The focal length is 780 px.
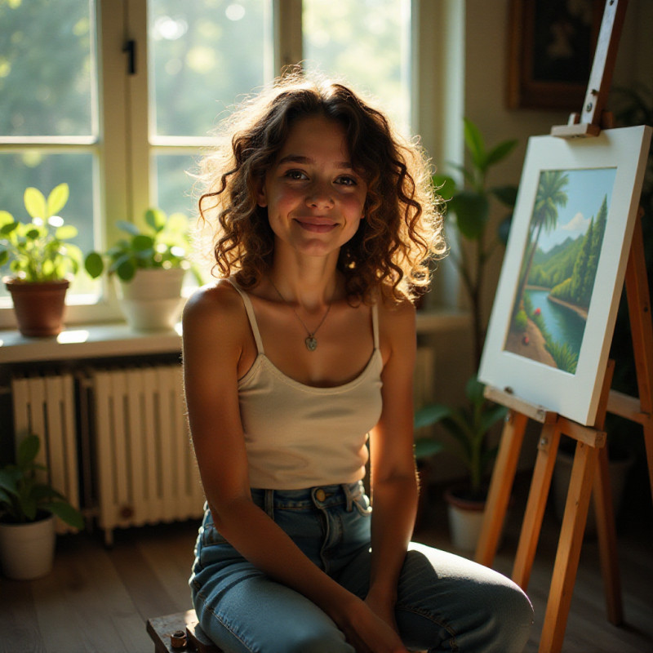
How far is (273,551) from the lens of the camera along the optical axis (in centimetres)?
133

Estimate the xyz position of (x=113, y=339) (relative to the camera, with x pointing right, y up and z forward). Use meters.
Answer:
(-0.65, -0.04, 2.39)

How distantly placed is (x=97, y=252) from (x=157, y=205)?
0.29 meters

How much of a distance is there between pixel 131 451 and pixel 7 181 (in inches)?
37.5

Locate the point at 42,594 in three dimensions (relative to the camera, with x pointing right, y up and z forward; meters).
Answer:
(-0.81, -0.77, 2.23)

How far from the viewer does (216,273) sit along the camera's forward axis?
1.60 m

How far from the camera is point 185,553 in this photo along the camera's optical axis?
2520mm

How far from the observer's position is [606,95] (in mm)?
1824

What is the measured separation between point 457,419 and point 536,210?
35.3 inches

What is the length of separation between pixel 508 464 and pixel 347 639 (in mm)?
905

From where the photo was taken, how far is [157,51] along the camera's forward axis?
2.58 m

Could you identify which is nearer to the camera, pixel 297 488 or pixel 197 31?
pixel 297 488

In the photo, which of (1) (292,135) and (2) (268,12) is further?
(2) (268,12)

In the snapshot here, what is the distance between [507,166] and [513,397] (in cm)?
129

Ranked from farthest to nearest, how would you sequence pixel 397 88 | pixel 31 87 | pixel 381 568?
pixel 397 88
pixel 31 87
pixel 381 568

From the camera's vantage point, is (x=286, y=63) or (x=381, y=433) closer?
(x=381, y=433)

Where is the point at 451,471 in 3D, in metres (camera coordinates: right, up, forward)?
(0.50, -0.58, 3.12)

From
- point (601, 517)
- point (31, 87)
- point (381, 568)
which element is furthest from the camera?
point (31, 87)

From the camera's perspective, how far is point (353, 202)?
58.4 inches

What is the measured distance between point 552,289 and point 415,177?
52 centimetres

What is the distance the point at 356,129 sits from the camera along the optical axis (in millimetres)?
1468

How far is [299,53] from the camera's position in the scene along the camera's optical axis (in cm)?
271

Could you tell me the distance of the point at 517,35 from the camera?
283cm
